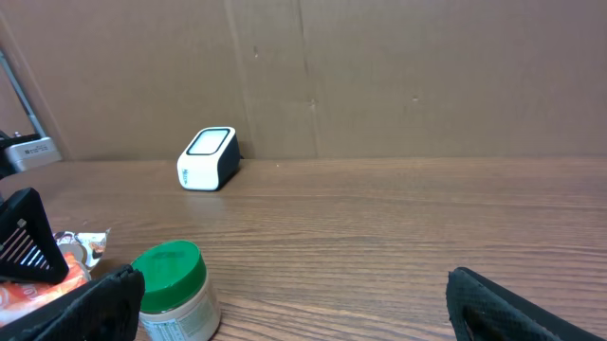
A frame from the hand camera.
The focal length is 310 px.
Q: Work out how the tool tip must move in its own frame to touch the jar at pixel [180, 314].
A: 10.3 cm to the left, 14.9 cm down and 11.3 cm forward.
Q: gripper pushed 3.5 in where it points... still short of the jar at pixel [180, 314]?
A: Yes.
